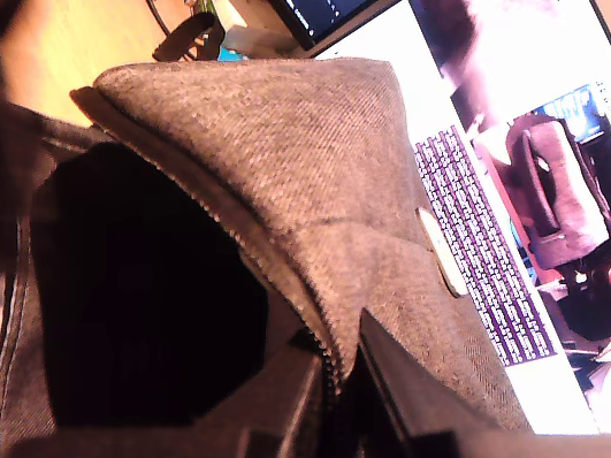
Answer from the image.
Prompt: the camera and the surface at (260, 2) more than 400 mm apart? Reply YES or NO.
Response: YES

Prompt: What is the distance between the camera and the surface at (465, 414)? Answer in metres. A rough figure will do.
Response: 0.08 m

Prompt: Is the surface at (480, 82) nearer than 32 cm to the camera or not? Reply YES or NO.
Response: NO

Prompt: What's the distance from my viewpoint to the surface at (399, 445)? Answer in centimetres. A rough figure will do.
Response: 8 cm

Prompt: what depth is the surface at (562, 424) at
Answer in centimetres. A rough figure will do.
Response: 56 cm

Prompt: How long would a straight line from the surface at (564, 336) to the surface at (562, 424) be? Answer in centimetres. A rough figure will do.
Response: 10 cm

